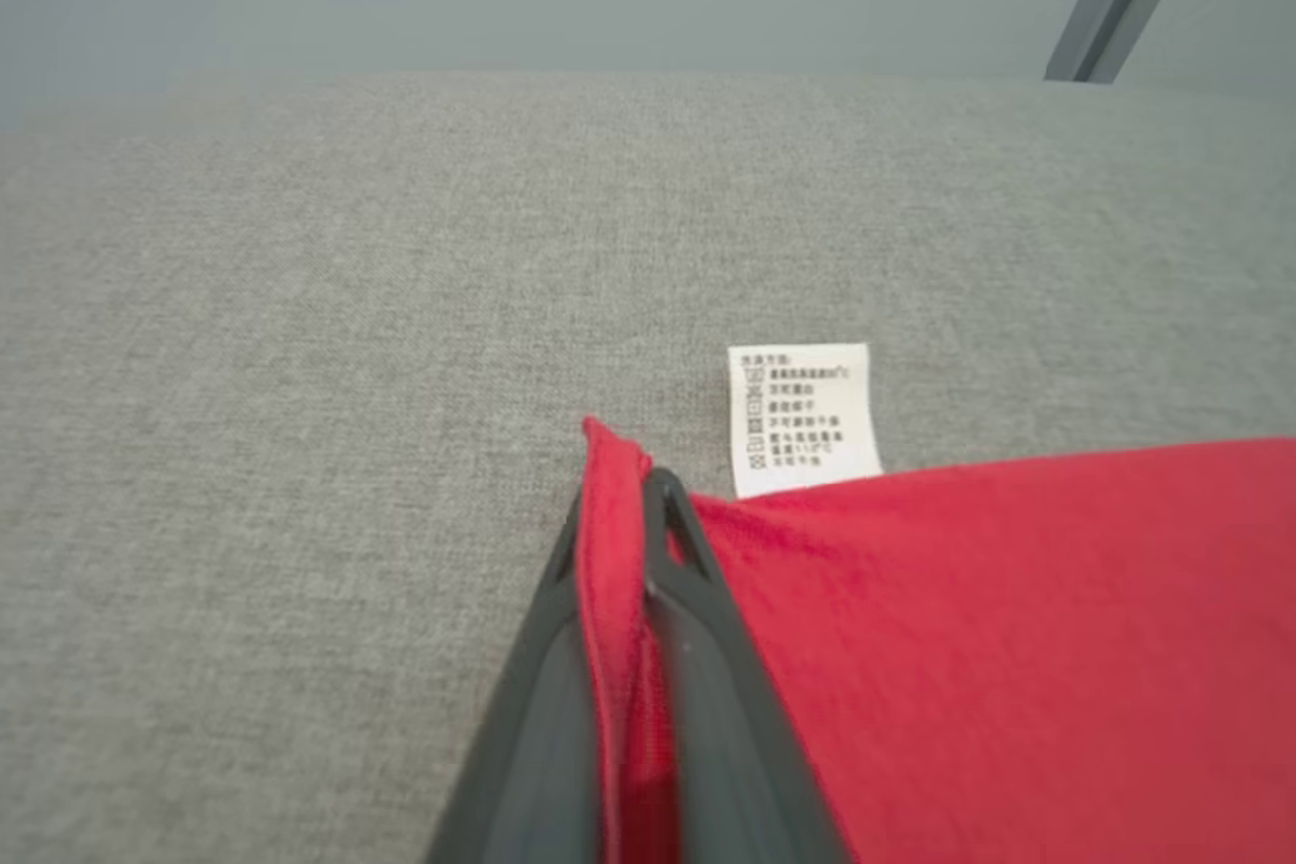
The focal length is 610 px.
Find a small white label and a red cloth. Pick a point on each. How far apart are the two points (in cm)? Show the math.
Small white label: pixel (799, 384), depth ~ 11.2 cm
Red cloth: pixel (1104, 647), depth ~ 8.7 cm
Offset across the image ~ 5.6 cm
Depth offset = 11.2 - 8.7 = 2.5 cm
Straight-line distance = sqrt(offset across the image**2 + depth offset**2) = sqrt(5.6**2 + 2.5**2) = 6.1 cm
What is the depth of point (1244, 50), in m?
0.440
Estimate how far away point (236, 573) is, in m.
0.099
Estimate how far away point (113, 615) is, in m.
0.095
